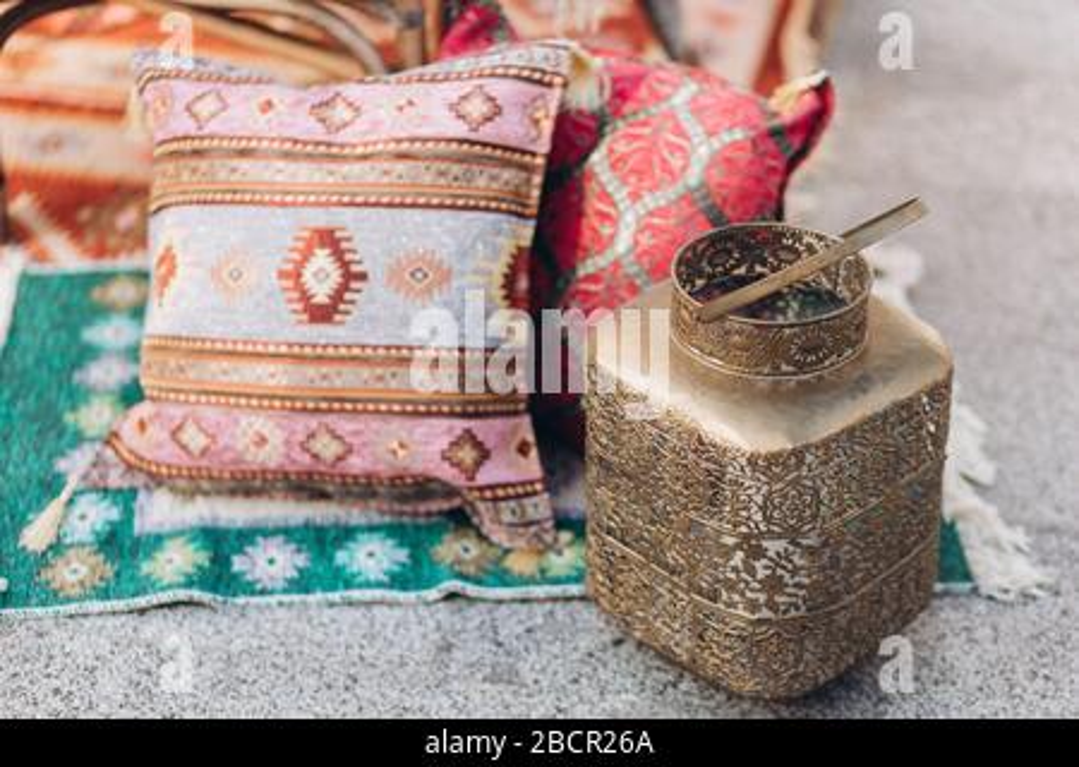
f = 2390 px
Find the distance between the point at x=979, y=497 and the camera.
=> The point at x=979, y=497 sits about 7.6 ft away.
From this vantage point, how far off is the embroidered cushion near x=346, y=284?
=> The camera is 7.1 ft from the embroidered cushion near x=346, y=284.
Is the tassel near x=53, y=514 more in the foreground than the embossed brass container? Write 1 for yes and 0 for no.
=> 0
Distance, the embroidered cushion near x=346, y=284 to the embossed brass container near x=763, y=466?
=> Approximately 1.5 ft.
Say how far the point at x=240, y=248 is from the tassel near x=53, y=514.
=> About 1.0 ft.
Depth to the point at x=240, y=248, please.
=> I'd estimate 7.2 ft.
